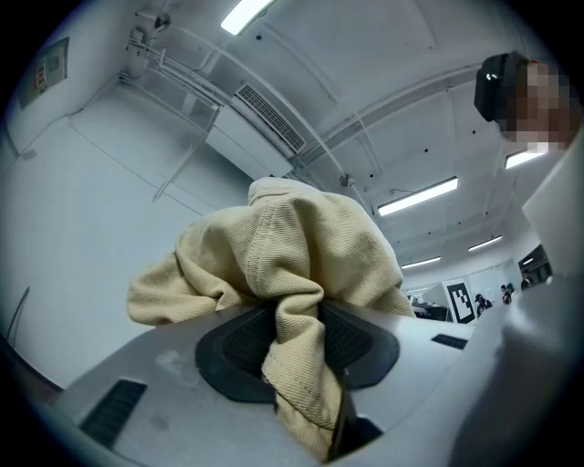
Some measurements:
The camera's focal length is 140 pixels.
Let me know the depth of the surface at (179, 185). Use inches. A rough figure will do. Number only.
45

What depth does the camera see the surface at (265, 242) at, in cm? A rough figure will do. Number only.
9

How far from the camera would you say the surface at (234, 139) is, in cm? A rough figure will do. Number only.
123

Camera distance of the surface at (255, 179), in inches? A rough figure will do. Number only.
66

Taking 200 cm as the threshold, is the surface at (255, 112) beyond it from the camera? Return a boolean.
False

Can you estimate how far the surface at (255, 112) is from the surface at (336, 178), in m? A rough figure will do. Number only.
1.73

